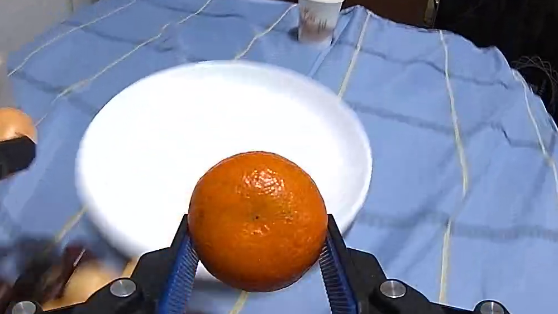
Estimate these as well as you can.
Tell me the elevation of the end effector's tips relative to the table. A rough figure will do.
around 5 inches
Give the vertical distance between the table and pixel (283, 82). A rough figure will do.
around 1 inch
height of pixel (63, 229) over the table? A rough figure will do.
around 0 inches
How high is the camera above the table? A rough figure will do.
around 9 inches
